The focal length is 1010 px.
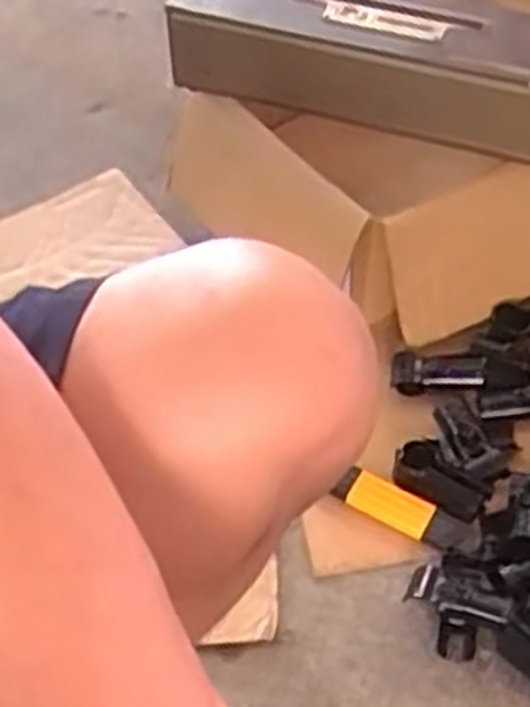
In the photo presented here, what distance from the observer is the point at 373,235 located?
86.6 centimetres

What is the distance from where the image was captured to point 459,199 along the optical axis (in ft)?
2.883

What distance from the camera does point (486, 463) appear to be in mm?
840

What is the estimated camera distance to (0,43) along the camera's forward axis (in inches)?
51.47

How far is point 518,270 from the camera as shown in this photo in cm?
92.3

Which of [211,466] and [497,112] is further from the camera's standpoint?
[497,112]

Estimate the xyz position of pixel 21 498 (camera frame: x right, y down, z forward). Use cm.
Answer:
(-7.8, 4.6, 32.9)

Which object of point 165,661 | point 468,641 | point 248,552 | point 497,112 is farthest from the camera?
point 497,112

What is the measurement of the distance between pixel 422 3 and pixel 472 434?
0.390 meters

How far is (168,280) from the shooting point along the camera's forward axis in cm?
41.1

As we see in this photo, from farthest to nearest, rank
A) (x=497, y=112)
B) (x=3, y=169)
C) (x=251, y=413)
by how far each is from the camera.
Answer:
1. (x=3, y=169)
2. (x=497, y=112)
3. (x=251, y=413)

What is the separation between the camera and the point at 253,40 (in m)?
0.917

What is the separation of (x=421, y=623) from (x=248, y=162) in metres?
0.461

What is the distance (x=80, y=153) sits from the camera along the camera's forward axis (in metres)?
1.164

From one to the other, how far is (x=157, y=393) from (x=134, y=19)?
1027 millimetres

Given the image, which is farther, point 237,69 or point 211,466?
point 237,69

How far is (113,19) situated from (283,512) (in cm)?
104.7

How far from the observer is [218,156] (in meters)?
1.005

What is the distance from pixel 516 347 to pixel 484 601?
251 millimetres

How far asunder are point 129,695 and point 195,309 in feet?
0.501

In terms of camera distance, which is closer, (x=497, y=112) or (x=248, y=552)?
(x=248, y=552)

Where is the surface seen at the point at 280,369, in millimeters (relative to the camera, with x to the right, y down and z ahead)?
(6, 6, 393)

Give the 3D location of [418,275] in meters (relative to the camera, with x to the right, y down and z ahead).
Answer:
(0.135, -0.069, 0.887)
